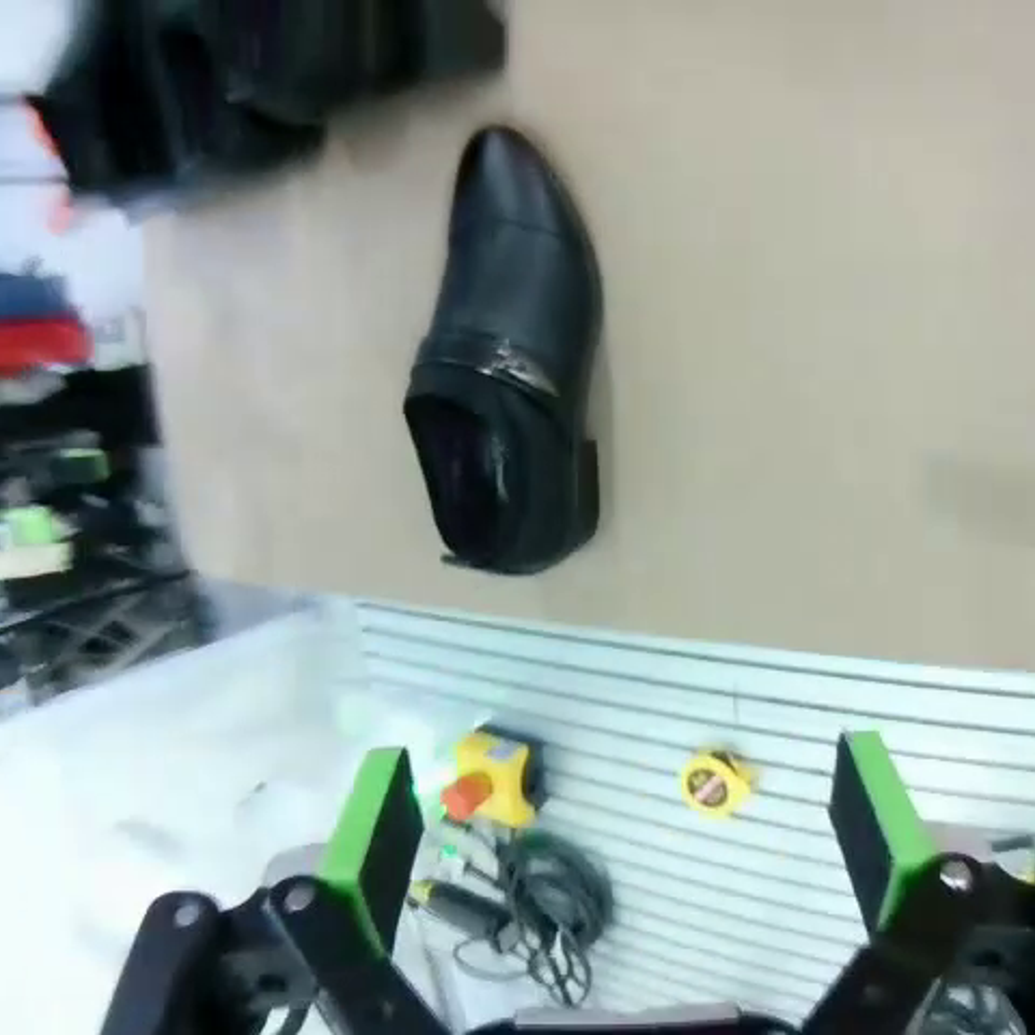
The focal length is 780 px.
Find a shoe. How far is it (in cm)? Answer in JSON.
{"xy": [494, 408], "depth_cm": 41.2}
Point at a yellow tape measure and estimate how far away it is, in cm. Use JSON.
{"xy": [714, 781], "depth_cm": 64.1}
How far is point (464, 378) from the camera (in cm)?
41.0
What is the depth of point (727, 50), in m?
0.372
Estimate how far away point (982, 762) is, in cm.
53.0
